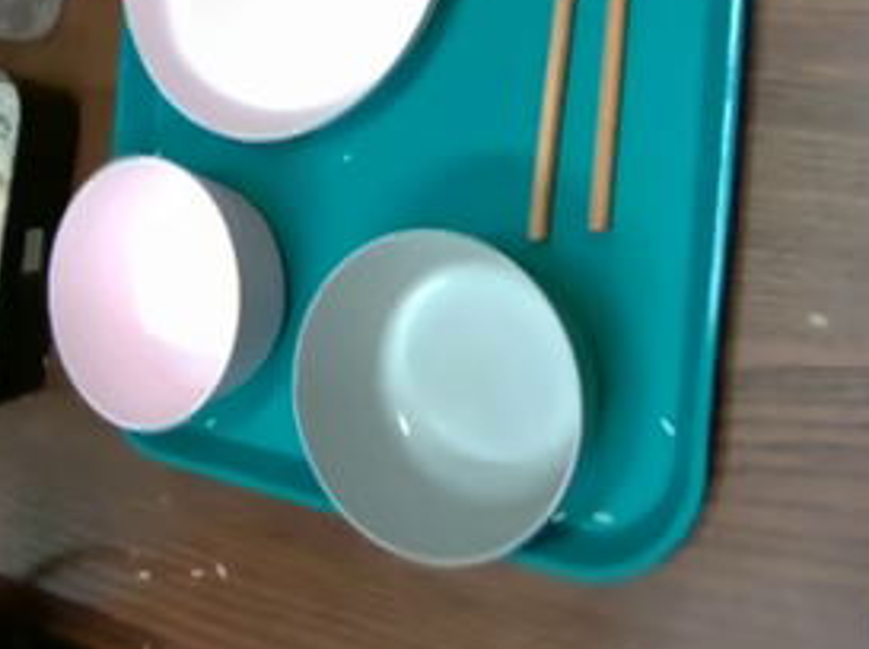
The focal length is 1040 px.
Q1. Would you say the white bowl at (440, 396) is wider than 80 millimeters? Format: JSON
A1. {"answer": true}

